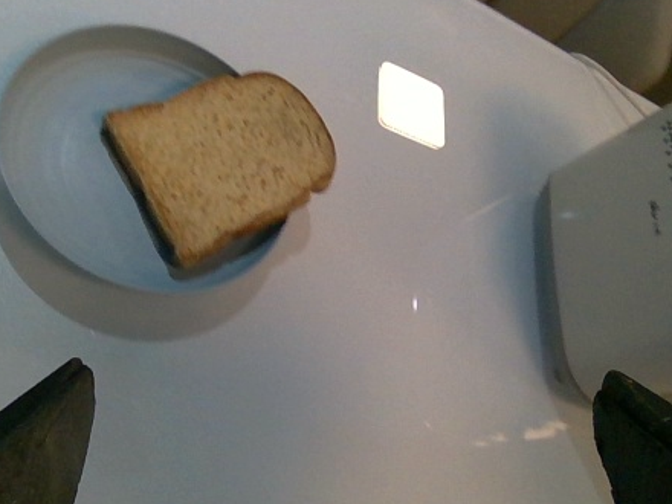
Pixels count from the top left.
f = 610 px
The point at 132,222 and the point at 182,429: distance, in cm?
13.3 cm.
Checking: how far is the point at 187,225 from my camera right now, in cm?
37.8 cm.
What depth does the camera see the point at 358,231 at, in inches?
19.5 in.
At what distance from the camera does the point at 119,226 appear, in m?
0.373 m.
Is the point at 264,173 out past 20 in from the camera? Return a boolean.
False
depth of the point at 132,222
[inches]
14.9 in.
